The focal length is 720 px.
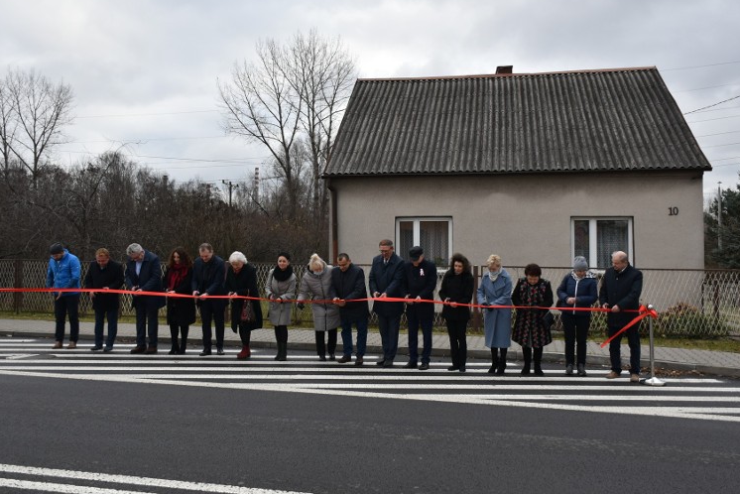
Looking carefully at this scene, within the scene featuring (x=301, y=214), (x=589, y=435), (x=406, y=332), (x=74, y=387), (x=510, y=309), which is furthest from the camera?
(x=301, y=214)

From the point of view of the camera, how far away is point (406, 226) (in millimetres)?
17538

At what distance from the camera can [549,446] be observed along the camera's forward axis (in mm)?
6044

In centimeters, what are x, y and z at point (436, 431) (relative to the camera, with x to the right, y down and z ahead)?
(61, 168, 657)

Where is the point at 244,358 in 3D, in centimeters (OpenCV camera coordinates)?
(-201, 179, 1157)

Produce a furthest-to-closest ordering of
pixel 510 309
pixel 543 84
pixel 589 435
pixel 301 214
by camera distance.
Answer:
pixel 301 214
pixel 543 84
pixel 510 309
pixel 589 435

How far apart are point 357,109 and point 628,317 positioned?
12024 mm

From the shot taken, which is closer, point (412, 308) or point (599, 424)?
point (599, 424)

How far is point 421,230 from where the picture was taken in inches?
689

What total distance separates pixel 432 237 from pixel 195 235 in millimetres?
10290

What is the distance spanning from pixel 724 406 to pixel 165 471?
242 inches

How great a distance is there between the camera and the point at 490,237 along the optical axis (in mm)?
17002

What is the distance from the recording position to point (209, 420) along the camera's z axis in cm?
691

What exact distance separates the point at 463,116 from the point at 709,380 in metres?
10.9

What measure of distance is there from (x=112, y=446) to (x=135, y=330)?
374 inches

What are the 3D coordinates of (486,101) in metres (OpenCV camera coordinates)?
(3.23, -4.03, 19.82)

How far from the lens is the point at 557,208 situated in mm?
16720

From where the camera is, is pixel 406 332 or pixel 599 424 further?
pixel 406 332

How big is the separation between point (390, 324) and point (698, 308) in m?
6.51

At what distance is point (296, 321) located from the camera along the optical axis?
626 inches

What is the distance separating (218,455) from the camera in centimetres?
565

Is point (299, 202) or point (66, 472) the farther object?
point (299, 202)

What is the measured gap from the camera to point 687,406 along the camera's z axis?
8021 mm
